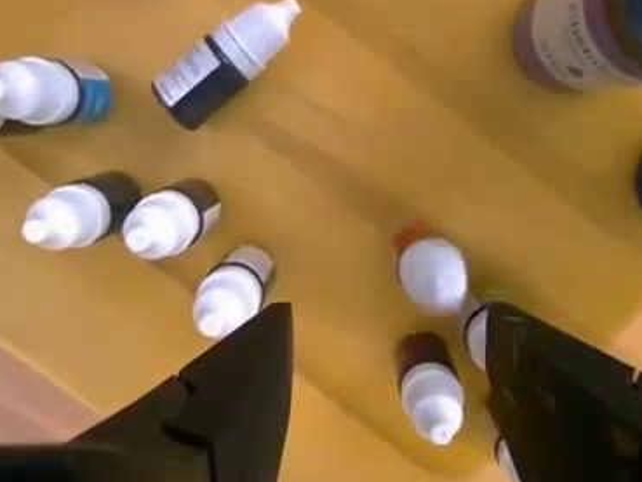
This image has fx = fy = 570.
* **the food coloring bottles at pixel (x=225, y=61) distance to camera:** 0.161 m
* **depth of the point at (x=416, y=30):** 0.176 m
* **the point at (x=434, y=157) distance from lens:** 0.183 m
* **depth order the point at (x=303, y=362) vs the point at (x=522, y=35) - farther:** the point at (x=303, y=362)
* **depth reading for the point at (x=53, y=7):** 0.182 m
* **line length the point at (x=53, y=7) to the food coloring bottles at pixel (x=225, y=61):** 0.067 m
